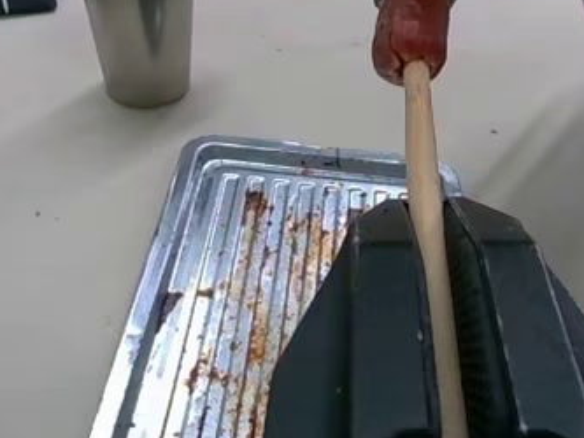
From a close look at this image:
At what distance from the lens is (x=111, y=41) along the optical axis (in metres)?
0.356

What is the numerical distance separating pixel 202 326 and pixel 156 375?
27 mm

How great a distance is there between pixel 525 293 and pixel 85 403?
213 mm

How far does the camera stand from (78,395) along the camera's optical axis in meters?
0.252

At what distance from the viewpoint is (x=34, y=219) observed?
12.43 inches

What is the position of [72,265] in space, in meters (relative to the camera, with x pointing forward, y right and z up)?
(0.296, -0.090, -0.019)

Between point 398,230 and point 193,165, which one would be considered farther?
point 193,165

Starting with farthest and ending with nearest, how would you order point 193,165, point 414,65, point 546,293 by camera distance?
point 193,165 → point 414,65 → point 546,293

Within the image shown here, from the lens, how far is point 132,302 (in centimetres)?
28.3

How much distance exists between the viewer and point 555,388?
0.196 ft

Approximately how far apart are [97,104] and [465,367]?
1.122ft

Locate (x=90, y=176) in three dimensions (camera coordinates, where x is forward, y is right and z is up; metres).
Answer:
(0.339, -0.096, 0.021)

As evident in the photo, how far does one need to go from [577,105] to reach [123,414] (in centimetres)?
31.3

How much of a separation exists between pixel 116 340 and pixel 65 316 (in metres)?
0.024

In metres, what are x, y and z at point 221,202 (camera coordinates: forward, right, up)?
(0.324, -0.033, 0.008)

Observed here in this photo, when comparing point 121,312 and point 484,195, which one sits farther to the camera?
point 484,195

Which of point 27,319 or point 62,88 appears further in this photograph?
point 62,88

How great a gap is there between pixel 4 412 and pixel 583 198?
0.903 ft

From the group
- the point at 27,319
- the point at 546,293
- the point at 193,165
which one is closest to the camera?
the point at 546,293

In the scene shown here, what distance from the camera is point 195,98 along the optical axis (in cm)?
38.9

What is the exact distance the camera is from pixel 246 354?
10.53 inches

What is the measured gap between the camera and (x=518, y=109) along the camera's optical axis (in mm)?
398

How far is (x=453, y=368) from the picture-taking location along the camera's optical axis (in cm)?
7.3
